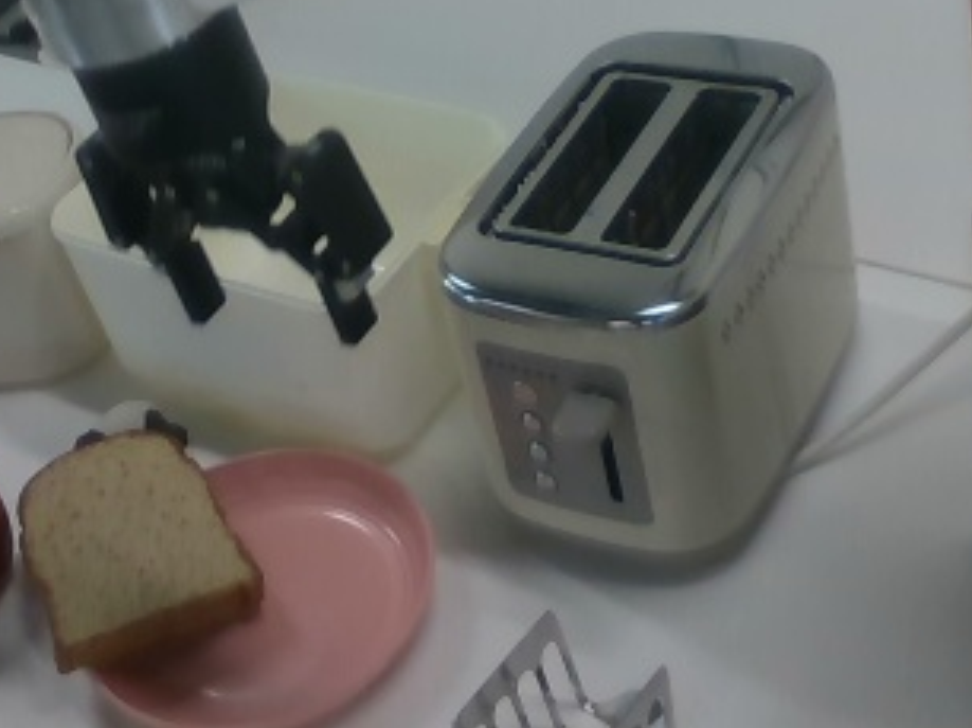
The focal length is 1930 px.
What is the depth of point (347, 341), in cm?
84.9
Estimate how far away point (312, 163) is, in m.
0.794
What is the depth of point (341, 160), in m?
0.805
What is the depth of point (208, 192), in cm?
82.3
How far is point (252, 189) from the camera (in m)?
0.819
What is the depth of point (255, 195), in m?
0.821
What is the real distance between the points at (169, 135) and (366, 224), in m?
0.094
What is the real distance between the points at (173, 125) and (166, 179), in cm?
5.5
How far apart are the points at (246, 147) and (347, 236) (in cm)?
5.7
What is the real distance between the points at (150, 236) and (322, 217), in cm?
11.3
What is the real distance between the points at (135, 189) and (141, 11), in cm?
15.3
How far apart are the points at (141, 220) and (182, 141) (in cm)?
11.5
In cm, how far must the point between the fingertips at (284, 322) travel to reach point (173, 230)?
6.9
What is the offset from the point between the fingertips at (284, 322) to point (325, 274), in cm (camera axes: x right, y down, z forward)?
2.0, -2.7, -6.1
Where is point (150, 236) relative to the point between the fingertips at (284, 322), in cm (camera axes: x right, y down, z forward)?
-6.1, -4.0, -0.6
